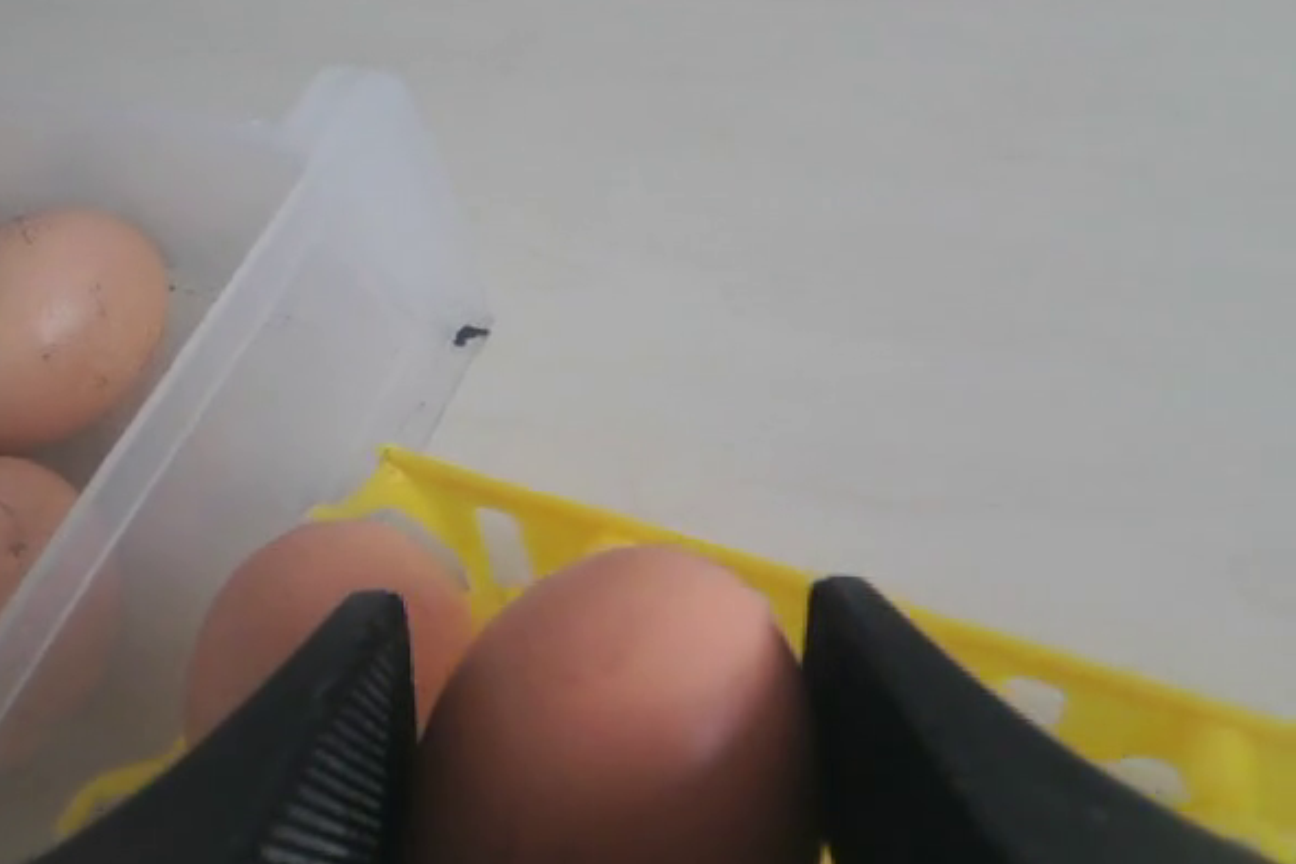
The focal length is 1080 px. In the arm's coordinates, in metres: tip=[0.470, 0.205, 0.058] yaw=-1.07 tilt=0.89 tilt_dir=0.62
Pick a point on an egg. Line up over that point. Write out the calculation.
Egg: pixel (617, 779)
Spot straight below the gripper: (604, 669)
Error right in the picture ≈ 0.004 m
Error up in the picture ≈ -0.015 m
Picture right, in the arm's axes = (cos(yaw), sin(yaw)) = (cos(-1.07), sin(-1.07)) = (0.480, -0.877)
Picture up, in the arm's axes = (-sin(yaw), cos(yaw)) = (0.877, 0.480)
Move = error right × picture right + error up × picture up = 0.004 × (0.480, -0.877) + (-0.015) × (0.877, 0.480) = (-0.011, -0.011) m
New position = tip + move = (0.470, 0.205) + (-0.011, -0.011) = (0.459, 0.194) m
Distance to move = √((-0.011)² + (-0.011)²) = 0.016 m
Lined up to begin with (within 0.02 m)? 0.016 < 0.02, so yes
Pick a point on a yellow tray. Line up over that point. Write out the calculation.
Yellow tray: pixel (1215, 759)
Spot straight below the gripper: (604, 669)
Error right in the picture ≈ 0.082 m
Error up in the picture ≈ -0.002 m
Picture right, in the arm's axes = (cos(yaw), sin(yaw)) = (cos(-1.07), sin(-1.07)) = (0.480, -0.877)
Picture up, in the arm's axes = (-sin(yaw), cos(yaw)) = (0.877, 0.480)
Move = error right × picture right + error up × picture up = 0.082 × (0.480, -0.877) + (-0.002) × (0.877, 0.480) = (0.038, -0.073) m
New position = tip + move = (0.470, 0.205) + (0.038, -0.073) = (0.508, 0.132) m
Distance to move = √(0.038² + (-0.073)²) = 0.082 m
Lined up to begin with (within 0.02 m)? 0.082 ≥ 0.02, so no
